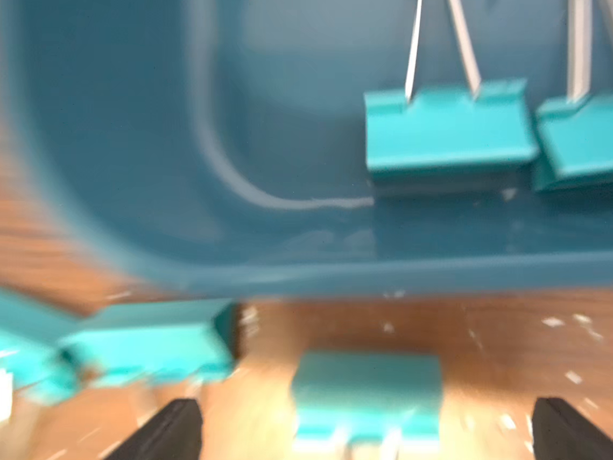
> How far in front of the tool tip does the teal binder clip @ (451, 127) sit along the approach axis, ignoring sideways offset?
Options: 5.8 cm | 13.2 cm | 8.8 cm | 3.9 cm
5.8 cm
> To center the teal binder clip @ (451, 127) on the gripper's axis, what sideways and vertical motion is required?
Options: 3.4 cm to the left, 5.7 cm up | 3.4 cm to the right, 5.7 cm up | 3.4 cm to the left, 5.7 cm down | 3.4 cm to the right, 5.7 cm down
3.4 cm to the right, 5.7 cm up
